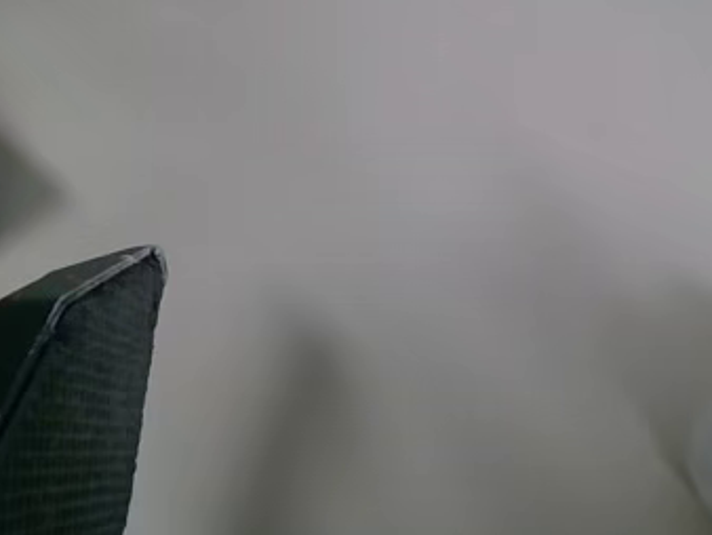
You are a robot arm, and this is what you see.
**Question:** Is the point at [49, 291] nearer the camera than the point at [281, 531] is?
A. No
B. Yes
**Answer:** B

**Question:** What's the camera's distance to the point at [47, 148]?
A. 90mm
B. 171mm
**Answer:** B

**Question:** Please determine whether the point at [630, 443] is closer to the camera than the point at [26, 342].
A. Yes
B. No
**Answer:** B

